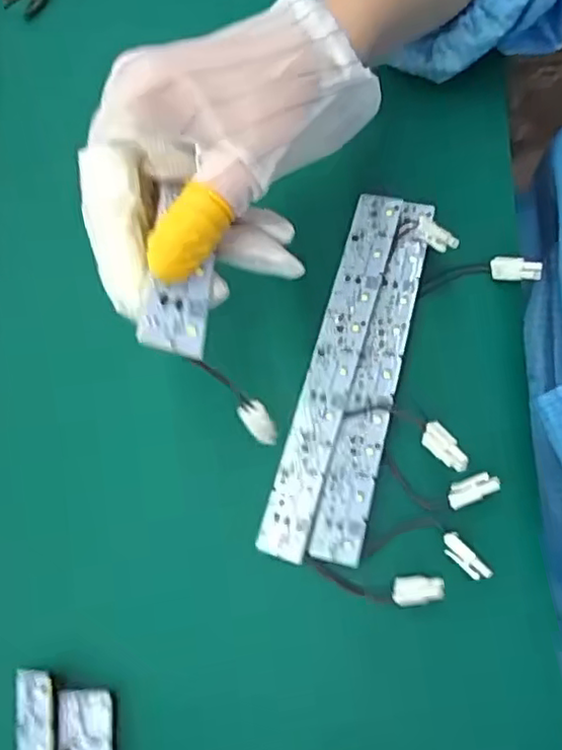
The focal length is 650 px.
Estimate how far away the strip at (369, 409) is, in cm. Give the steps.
Endpoints: (422, 205), (332, 563)
Actual span ≈ 19.2 cm
Span in the image = √((422 - 332)² + (563 - 205)²) = 369 px
Distance = focal length × actual span / span in the image = 650 × 19.2 / 369 = 33.8 cm
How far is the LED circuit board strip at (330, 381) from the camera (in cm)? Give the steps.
Endpoints: (381, 195), (276, 558)
Actual span ≈ 19.4 cm
Span in the image = √((381 - 276)² + (558 - 195)²) = 378 px
Distance = focal length × actual span / span in the image = 650 × 19.4 / 378 = 33.4 cm
